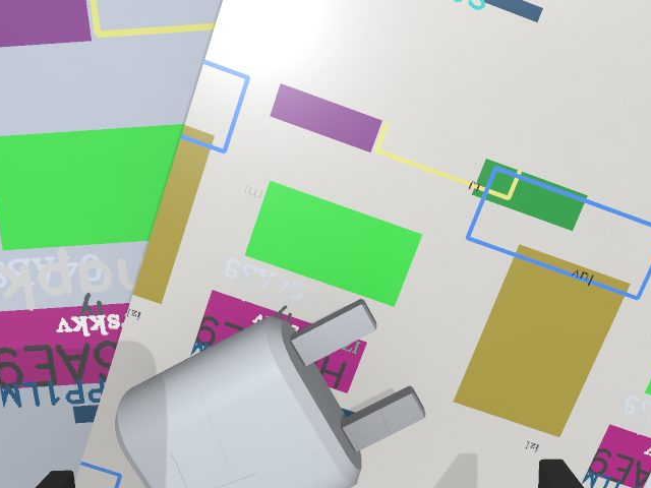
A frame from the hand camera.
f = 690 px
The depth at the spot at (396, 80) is 14.3 centimeters.
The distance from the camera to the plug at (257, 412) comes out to 13.5 centimeters.
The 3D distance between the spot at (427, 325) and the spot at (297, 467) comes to 4.2 centimeters.
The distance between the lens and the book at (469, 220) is 14.9 centimeters.
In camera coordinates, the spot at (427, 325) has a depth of 15.4 centimeters.
